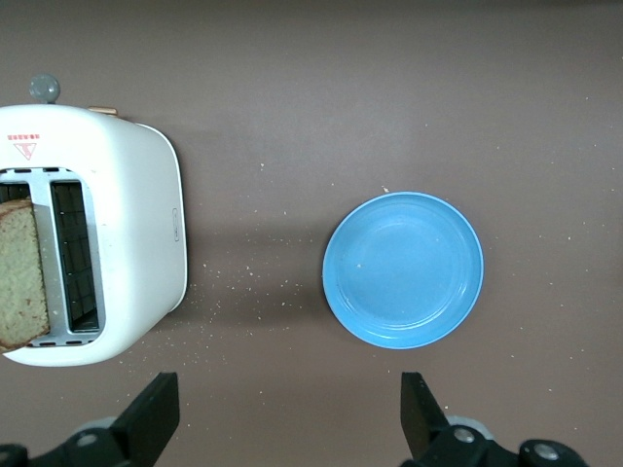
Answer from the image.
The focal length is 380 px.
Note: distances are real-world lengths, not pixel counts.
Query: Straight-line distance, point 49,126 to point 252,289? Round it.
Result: About 28 cm
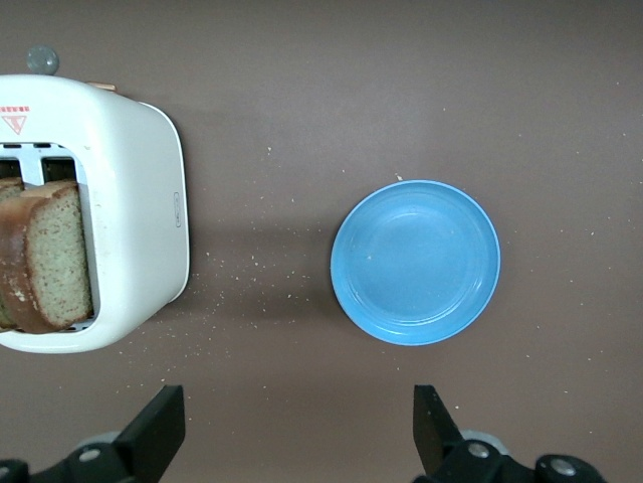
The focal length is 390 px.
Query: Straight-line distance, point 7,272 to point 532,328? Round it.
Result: About 54 cm
